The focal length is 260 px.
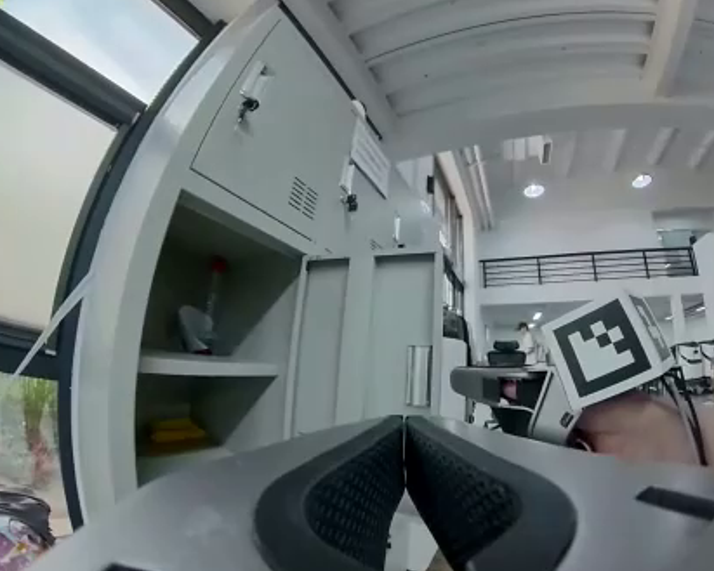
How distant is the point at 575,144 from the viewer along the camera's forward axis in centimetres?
363.3

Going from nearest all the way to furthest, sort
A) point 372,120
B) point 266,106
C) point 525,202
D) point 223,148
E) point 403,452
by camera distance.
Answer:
1. point 403,452
2. point 223,148
3. point 266,106
4. point 372,120
5. point 525,202

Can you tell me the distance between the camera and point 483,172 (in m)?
5.098

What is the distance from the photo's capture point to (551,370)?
0.147 m

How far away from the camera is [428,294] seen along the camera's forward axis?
384 mm

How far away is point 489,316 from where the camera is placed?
19.641 feet

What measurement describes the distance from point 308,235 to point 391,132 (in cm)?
168.8

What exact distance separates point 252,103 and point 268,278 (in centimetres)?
33.5

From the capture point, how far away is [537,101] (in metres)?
1.213

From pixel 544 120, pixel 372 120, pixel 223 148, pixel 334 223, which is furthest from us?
pixel 372 120

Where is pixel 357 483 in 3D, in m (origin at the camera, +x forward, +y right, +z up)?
(0.072, -0.002, -0.063)

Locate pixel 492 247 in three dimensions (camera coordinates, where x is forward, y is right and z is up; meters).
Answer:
(6.117, 3.448, 1.003)

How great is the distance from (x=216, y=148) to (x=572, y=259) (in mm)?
7150

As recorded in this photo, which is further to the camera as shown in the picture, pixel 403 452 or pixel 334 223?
pixel 334 223

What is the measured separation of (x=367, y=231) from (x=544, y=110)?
1.536 metres

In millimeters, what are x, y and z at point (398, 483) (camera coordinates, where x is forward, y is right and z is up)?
(92, 15, -82)

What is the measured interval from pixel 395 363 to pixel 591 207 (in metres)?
7.208

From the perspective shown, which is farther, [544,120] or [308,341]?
[544,120]

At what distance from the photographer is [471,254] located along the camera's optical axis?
19.306 ft

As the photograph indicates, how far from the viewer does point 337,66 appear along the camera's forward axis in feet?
4.284

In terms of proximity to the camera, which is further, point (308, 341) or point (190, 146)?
point (308, 341)

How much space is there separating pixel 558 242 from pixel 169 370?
7.103 metres

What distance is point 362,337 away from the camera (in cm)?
40.0
